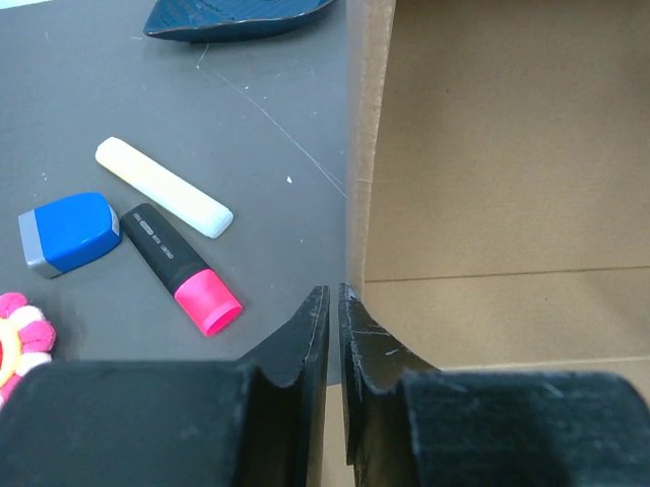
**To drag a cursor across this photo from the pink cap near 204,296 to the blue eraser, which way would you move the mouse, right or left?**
Left

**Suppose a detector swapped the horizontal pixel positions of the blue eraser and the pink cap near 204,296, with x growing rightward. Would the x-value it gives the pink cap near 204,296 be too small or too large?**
Too small

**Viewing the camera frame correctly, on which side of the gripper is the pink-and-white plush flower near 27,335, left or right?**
Left

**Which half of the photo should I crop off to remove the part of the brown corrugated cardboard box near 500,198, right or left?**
Right

